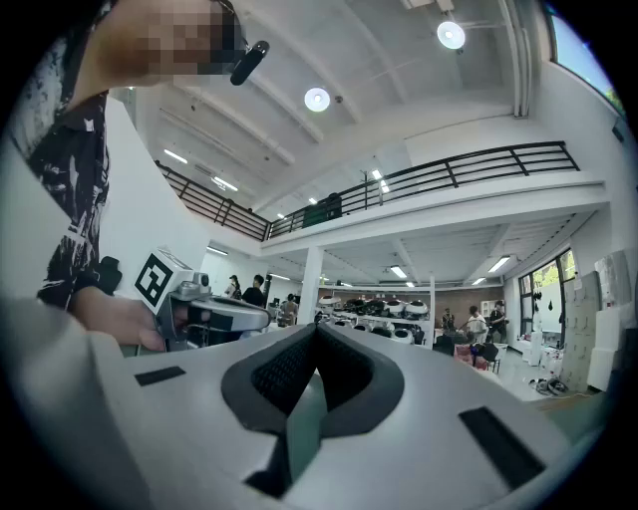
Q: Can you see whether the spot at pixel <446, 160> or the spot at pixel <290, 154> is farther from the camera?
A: the spot at pixel <290, 154>
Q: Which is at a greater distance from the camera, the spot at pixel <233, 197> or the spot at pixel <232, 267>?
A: the spot at pixel <233, 197>
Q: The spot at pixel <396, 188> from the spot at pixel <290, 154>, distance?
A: approximately 4.43 m
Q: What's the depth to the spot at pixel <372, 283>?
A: approximately 7.08 m
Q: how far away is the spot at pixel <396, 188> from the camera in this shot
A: approximately 2.54 m
